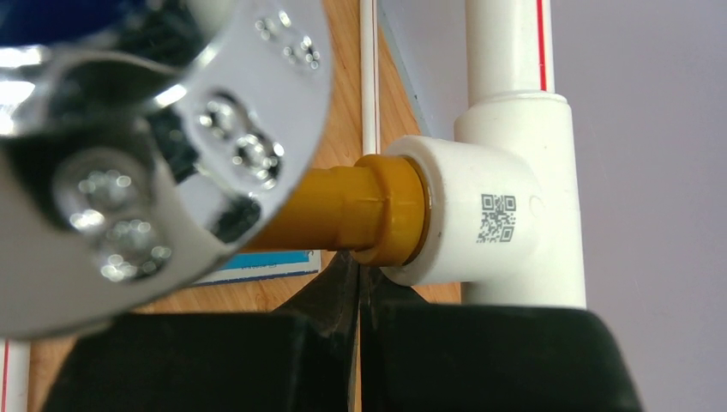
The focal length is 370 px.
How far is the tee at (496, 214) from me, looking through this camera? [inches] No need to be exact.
3 inches.
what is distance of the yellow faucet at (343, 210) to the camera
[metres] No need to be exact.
0.08 metres.
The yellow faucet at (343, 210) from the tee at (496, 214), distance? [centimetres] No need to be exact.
4 centimetres.
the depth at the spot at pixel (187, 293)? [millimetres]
402 millimetres.
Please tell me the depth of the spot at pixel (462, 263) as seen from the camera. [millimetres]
86 millimetres.
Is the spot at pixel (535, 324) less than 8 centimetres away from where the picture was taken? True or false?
True.
